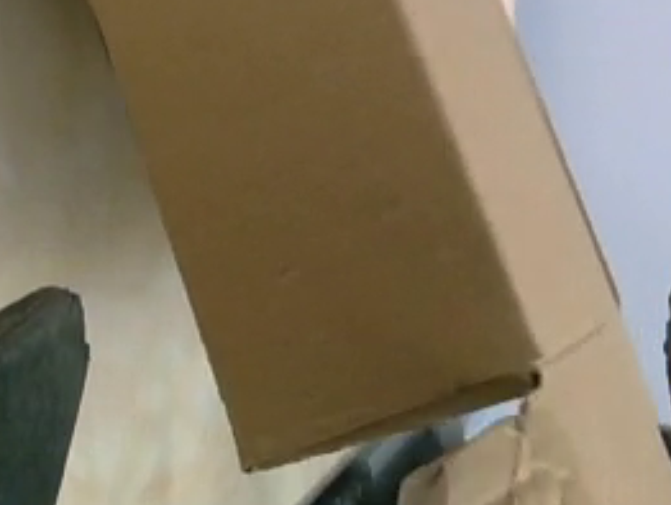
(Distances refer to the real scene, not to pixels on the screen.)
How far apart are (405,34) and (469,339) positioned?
0.06m

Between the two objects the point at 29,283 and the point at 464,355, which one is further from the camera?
the point at 29,283

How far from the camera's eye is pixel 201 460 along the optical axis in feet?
1.24

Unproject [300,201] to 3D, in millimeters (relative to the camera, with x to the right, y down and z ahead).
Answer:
(-7, -10, 196)

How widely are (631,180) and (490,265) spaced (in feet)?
2.31

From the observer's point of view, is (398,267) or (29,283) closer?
(398,267)

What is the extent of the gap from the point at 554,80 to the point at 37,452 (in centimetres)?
78.0

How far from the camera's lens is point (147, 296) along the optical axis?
1.067 feet

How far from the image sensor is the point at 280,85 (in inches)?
7.77

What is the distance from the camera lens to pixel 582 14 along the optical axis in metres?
0.84

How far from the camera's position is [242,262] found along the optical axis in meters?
0.20

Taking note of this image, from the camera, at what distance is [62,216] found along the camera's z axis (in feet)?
0.91

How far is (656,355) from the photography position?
86.9 cm

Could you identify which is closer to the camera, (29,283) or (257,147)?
(257,147)

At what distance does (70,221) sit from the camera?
0.926 ft

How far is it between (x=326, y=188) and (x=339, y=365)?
1.34 inches

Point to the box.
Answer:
(300, 52)

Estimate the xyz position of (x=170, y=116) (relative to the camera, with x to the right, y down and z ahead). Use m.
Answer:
(-0.034, -0.028, 0.205)
